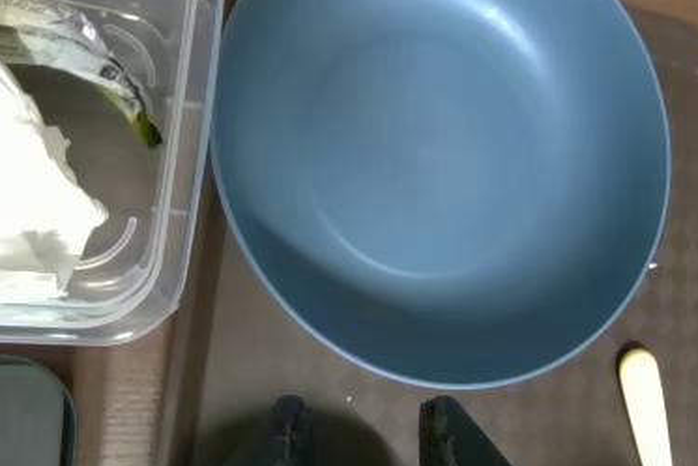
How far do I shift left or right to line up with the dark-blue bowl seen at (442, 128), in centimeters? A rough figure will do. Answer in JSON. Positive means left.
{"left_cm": -4}
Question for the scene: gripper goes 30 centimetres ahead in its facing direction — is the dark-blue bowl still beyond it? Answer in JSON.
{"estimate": false}
